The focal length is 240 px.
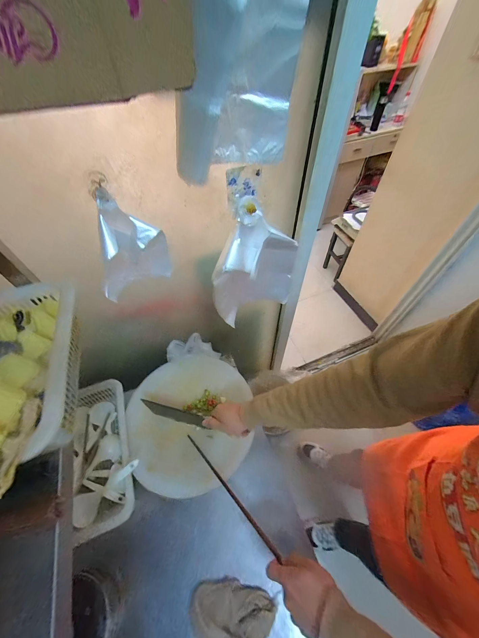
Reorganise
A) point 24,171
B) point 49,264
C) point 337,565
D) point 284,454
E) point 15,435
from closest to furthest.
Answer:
point 15,435, point 24,171, point 49,264, point 337,565, point 284,454

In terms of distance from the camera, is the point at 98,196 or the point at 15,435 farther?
the point at 98,196

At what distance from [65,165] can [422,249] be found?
83.69 inches

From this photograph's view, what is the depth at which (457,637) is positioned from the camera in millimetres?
415

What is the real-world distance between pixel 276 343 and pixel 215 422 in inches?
24.78

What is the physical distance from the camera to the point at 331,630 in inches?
12.77

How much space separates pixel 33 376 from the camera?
29.4cm

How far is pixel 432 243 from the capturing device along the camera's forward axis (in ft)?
5.470

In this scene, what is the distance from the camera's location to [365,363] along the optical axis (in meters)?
0.404

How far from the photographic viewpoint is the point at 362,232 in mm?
1663

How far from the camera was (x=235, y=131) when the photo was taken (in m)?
0.391

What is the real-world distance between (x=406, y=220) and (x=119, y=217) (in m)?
1.832

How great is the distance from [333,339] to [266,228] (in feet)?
4.920

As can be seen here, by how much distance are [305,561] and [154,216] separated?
0.676m

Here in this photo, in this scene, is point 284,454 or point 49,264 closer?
point 49,264

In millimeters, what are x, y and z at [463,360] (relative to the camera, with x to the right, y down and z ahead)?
(260, 48, 273)

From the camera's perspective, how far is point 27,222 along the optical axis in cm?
40.3

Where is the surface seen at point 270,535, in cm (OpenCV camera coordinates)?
(8.0, 55.8, 60.7)

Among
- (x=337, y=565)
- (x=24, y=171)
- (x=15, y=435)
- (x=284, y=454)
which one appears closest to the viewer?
(x=15, y=435)

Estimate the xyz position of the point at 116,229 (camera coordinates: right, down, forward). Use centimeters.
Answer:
(-22.1, -16.1, 42.2)

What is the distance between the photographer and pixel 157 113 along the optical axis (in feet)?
1.099

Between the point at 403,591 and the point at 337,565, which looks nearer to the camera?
the point at 403,591

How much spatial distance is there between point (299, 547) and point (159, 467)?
413 millimetres
